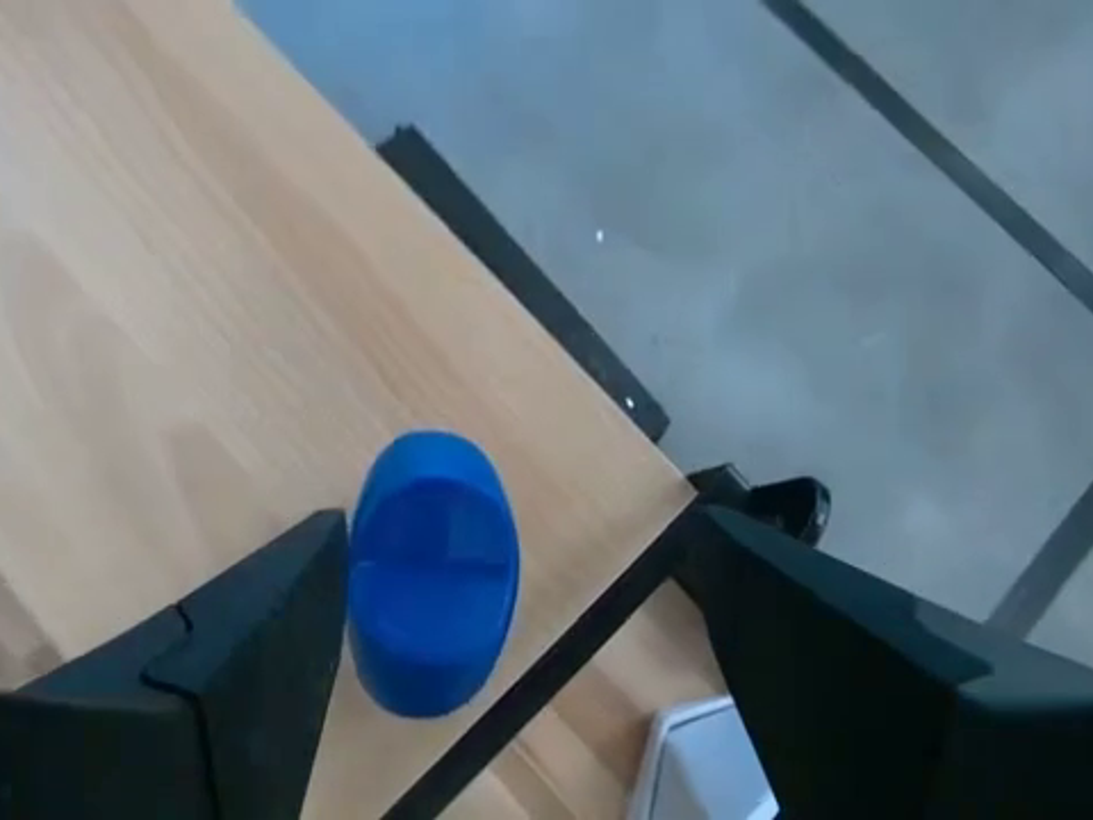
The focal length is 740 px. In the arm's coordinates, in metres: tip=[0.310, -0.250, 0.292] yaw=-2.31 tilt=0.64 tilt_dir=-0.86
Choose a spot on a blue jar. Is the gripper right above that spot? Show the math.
Blue jar: at (431, 572)
Where the gripper would land: (486, 564)
Offset right in the picture ~ -0.013 m
Offset up in the picture ~ -0.002 m
Picture right, in the arm's axes = (cos(yaw), sin(yaw)) = (cos(-2.31), sin(-2.31)) = (-0.674, -0.739)
Picture up, in the arm's axes = (-sin(yaw), cos(yaw)) = (0.739, -0.674)
Move = offset right * picture right + offset up * picture up = -0.013 * (-0.674, -0.739) + (-0.002) * (0.739, -0.674) = (0.007, 0.011) m
New position = tip + move = (0.310, -0.250) + (0.007, 0.011) = (0.317, -0.239) m
Distance to move = sqrt(0.007**2 + 0.011**2) = 0.013 m
Lined up (within 0.02 m)? 0.013 < 0.02, so yes
